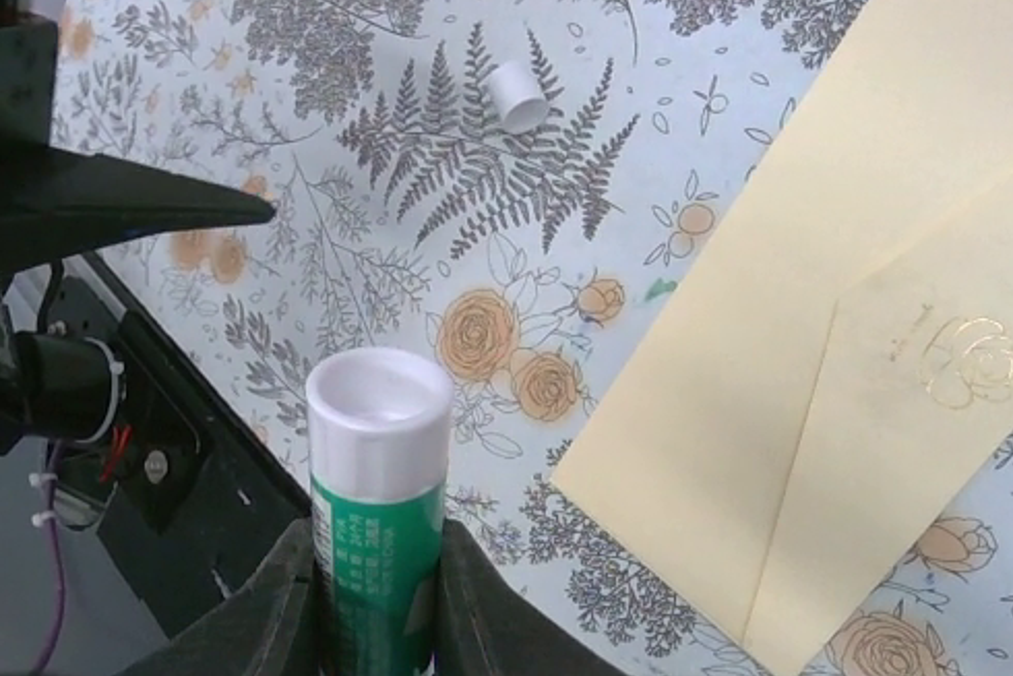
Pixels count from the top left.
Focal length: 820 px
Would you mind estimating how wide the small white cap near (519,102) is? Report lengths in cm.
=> 1.9 cm
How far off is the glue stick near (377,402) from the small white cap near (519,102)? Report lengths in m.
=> 0.263 m
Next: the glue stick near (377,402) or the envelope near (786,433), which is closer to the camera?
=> The glue stick
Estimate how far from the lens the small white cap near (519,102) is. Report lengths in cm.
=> 32.7 cm
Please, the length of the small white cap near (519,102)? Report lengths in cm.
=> 2.8 cm
